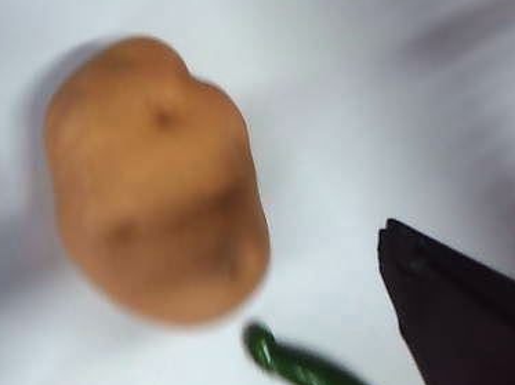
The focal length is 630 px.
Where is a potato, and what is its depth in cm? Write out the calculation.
Location: (155, 178)
Opposite edges: (122, 39), (182, 326)
Span in pixels = √((182 − 122)² + (326 − 39)²) = 293 px
Actual span ≈ 9.1 cm
Distance = focal length × actual span / span in pixels = 630 × 9.1 / 293 = 19.6 cm
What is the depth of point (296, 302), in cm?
24.0
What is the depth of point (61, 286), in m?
0.224
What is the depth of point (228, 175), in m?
0.188
